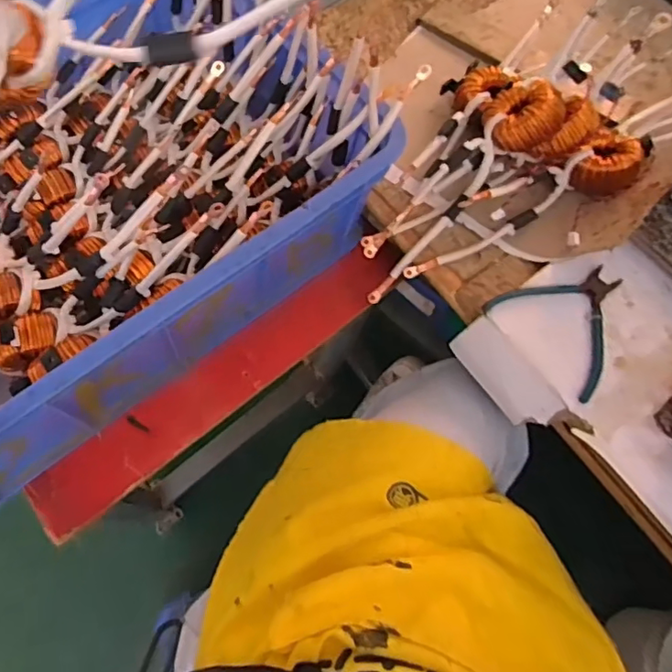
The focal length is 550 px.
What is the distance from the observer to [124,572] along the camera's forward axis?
1092 mm

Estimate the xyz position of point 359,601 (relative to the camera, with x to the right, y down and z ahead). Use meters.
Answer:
(0.010, 0.201, 0.475)

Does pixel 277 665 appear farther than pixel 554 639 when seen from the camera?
No

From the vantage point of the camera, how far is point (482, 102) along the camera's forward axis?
2.261 feet

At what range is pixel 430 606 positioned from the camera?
49.4cm

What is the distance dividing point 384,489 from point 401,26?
62.2 centimetres

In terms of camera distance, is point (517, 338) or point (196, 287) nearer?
point (196, 287)

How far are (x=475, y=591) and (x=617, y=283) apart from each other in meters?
0.343

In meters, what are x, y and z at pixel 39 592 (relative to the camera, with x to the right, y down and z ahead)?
(-0.615, 0.519, 1.119)

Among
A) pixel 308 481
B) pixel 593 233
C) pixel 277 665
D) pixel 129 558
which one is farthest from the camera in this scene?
pixel 129 558

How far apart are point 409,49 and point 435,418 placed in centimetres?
49.5

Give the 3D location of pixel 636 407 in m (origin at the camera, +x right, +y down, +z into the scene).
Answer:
(0.275, 0.059, 0.604)

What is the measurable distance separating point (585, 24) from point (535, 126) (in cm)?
13.8

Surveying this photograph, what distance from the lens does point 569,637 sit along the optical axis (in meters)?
0.514

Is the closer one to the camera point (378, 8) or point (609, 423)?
point (609, 423)

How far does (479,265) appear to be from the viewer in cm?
67.1

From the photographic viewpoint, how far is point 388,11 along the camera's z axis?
76.1cm

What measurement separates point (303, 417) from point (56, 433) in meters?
0.733

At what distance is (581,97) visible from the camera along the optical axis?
0.654 metres

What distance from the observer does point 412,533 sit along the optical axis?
51.8 cm

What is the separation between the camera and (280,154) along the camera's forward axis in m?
0.651

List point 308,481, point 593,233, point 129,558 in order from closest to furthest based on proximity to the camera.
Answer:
point 308,481 → point 593,233 → point 129,558

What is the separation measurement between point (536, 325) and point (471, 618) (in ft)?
0.904
